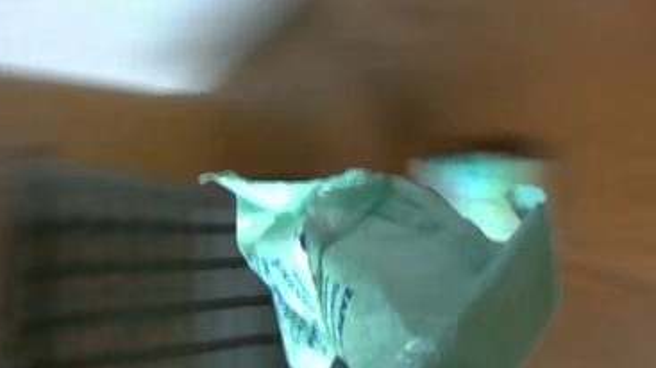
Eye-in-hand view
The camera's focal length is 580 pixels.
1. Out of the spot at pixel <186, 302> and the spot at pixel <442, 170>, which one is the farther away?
The spot at pixel <186, 302>
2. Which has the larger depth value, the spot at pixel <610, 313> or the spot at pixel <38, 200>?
The spot at pixel <38, 200>
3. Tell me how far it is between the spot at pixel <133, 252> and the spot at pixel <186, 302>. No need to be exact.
6 cm
